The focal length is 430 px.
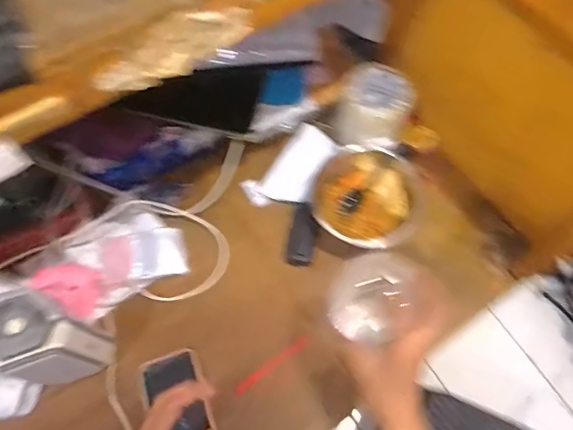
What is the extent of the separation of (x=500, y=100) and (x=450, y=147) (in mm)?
129

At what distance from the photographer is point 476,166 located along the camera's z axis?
2.366ft

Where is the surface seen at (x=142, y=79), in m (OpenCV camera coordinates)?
(-0.127, -0.120, 0.392)

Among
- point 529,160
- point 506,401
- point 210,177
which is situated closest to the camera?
point 529,160

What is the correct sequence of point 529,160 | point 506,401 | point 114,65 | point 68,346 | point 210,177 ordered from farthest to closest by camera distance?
1. point 506,401
2. point 210,177
3. point 529,160
4. point 68,346
5. point 114,65

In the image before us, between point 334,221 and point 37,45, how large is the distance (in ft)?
1.578

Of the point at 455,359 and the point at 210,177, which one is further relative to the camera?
the point at 455,359

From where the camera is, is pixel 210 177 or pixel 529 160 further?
pixel 210 177

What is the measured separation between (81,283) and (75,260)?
0.045m

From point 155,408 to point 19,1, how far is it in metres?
0.375

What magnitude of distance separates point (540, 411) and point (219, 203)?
1.255 metres

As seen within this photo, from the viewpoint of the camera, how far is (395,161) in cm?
69.1

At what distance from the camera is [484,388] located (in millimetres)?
1367

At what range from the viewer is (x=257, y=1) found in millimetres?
408

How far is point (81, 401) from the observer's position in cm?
60.4

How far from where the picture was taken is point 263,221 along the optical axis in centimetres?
71.3

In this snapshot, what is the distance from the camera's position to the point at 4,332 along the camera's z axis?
0.473m

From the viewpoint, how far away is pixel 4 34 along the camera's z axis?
1.125 ft

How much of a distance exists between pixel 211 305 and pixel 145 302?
9.7 cm

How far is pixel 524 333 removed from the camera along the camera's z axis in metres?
1.531

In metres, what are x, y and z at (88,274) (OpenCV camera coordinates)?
(-0.293, 0.089, 0.650)

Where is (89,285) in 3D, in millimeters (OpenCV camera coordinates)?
(-296, 107, 660)

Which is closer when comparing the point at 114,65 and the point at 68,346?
the point at 114,65
